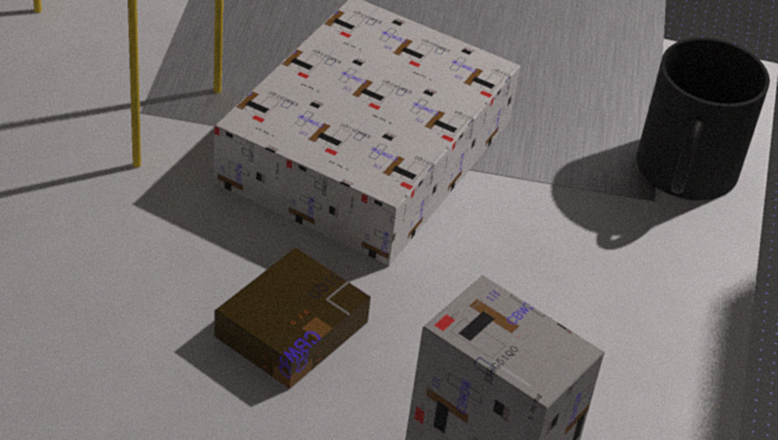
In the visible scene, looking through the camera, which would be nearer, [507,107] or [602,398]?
[602,398]

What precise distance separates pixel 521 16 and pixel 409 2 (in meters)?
0.105

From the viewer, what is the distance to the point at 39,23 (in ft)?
4.605

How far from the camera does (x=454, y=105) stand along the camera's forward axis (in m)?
1.273

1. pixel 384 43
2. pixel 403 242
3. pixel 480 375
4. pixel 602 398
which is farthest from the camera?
pixel 384 43

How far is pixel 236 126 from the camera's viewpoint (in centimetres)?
123.1

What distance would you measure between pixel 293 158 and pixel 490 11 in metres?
0.346

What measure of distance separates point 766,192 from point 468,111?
142.3 centimetres

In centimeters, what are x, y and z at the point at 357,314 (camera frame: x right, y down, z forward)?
(-2.3, 6.9, 115.8)

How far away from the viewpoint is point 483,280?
1010 mm

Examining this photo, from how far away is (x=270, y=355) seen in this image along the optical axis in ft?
3.675

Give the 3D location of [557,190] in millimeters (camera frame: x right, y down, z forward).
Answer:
(139, -25, 1306)

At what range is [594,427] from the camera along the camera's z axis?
1128 mm

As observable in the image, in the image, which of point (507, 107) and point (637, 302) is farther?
point (507, 107)

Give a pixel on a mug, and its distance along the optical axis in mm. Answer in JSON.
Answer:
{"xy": [695, 129], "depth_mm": 1238}

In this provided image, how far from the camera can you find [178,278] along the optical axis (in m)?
1.196

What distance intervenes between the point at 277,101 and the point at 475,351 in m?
0.368

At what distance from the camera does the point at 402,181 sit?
120.3 centimetres
